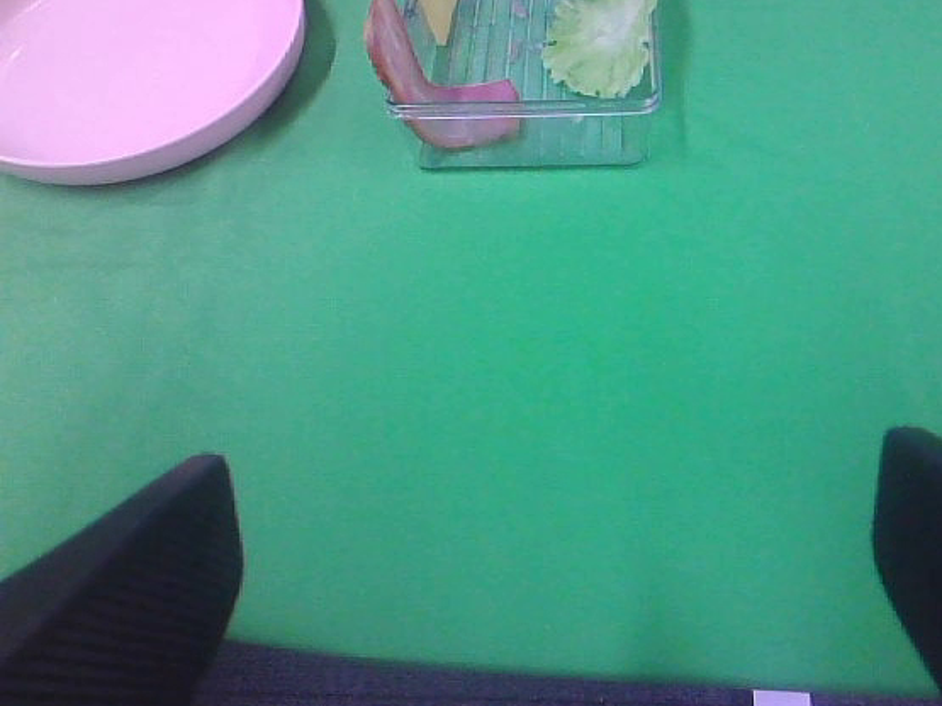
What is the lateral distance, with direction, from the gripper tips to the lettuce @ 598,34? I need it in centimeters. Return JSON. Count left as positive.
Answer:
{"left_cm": -4.0}
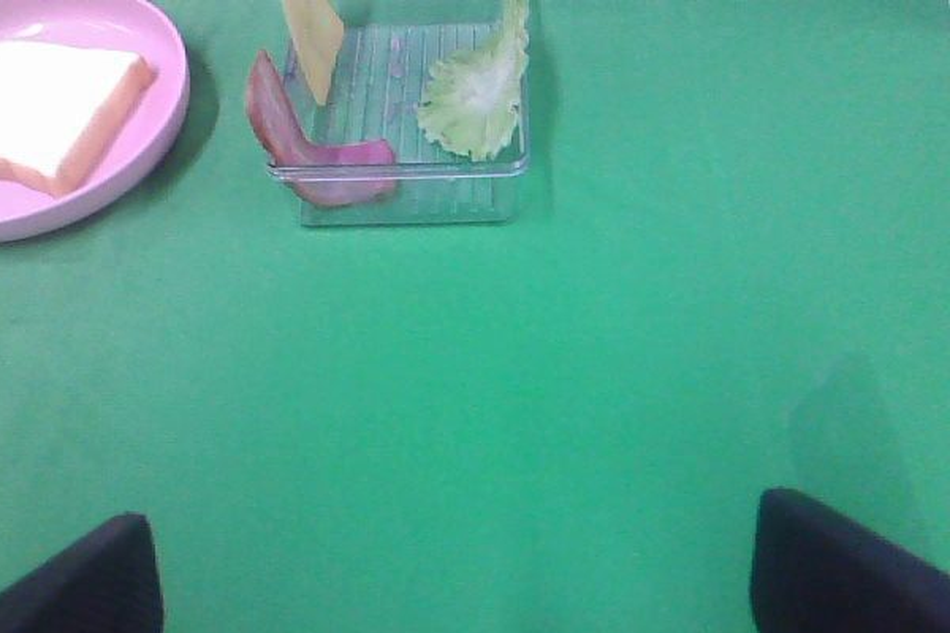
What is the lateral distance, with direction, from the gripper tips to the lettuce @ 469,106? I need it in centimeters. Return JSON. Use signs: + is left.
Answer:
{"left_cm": -2.4}
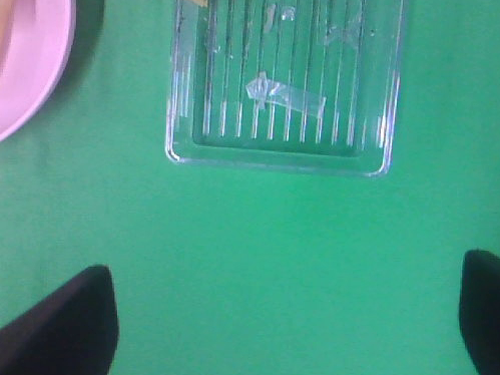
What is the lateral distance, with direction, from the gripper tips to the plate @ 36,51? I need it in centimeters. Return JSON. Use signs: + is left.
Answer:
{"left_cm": 15.3}
